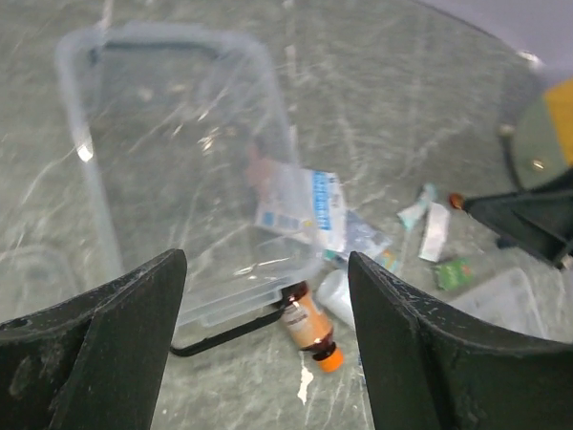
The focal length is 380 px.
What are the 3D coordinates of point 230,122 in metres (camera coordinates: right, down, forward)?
(-0.065, -0.107, 0.431)

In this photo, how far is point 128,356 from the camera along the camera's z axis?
0.308ft

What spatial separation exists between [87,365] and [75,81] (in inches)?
9.20

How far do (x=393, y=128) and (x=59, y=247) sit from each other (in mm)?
460

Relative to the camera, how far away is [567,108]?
1.900 feet

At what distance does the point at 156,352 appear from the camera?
0.114 metres

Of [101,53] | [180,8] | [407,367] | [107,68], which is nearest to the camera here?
[407,367]

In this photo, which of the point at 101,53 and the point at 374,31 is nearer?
the point at 101,53

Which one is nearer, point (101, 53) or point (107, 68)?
point (101, 53)

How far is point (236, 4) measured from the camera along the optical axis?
0.468 meters

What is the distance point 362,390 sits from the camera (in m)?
0.446

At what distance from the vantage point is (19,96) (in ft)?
1.093

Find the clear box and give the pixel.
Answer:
(167,163)

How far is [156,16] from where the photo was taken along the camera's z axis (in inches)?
16.25

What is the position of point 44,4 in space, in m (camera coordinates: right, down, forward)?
(-0.238, -0.207, 0.359)

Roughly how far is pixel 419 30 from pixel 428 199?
1.007 ft

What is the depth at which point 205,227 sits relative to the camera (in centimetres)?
39.3

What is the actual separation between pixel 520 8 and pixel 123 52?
735 millimetres
